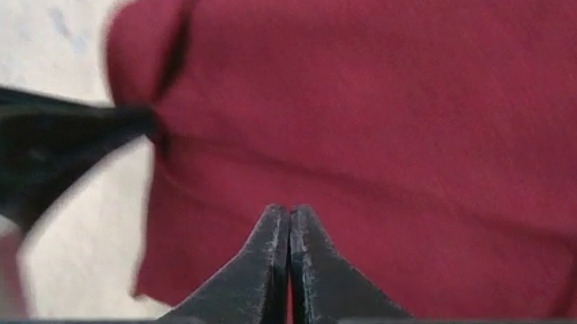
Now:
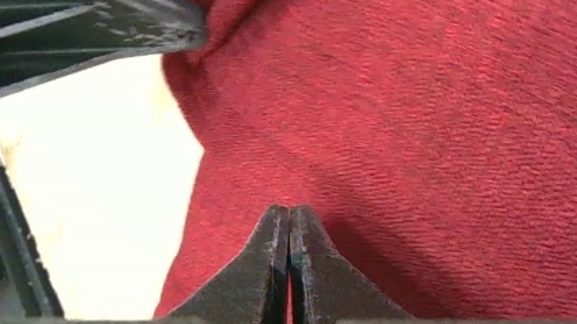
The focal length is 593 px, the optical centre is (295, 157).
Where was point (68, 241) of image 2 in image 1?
out of view
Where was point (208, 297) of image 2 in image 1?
on the gripper
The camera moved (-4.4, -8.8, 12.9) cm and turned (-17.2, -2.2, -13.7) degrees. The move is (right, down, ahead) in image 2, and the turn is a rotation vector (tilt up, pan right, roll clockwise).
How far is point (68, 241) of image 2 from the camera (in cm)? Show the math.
In image 1: out of view, so can't triangulate
Depth: about 32.0 cm
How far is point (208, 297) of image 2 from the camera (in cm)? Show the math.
In image 1: it moves with the camera, so can't triangulate
Depth: about 8.7 cm
